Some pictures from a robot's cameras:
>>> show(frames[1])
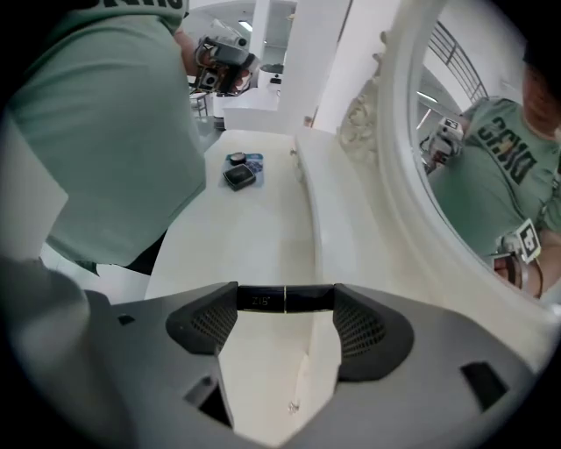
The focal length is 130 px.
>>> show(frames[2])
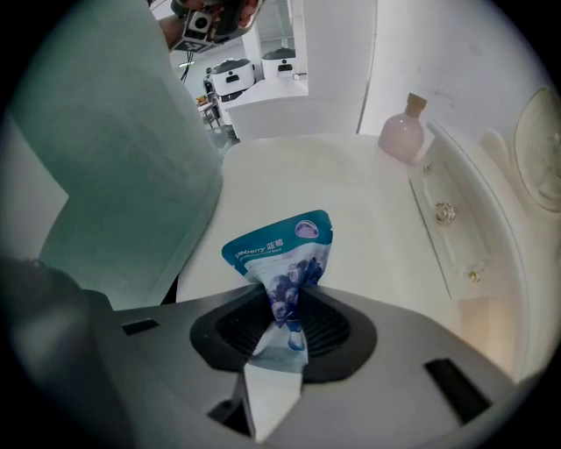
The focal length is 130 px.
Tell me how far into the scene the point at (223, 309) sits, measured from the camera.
~62 millimetres.
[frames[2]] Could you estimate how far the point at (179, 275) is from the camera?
~122 millimetres.
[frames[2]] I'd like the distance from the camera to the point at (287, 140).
~220 millimetres.
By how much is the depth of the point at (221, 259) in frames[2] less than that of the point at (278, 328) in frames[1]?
49 millimetres.
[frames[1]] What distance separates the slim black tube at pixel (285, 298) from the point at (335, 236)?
~128 millimetres.
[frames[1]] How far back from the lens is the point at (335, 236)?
~183 millimetres.
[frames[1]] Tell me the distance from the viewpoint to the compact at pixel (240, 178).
~310 millimetres.
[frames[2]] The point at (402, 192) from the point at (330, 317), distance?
~179 millimetres.
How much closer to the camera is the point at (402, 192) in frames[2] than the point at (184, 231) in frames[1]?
100 millimetres.
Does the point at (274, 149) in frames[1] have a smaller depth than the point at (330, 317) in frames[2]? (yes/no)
No.
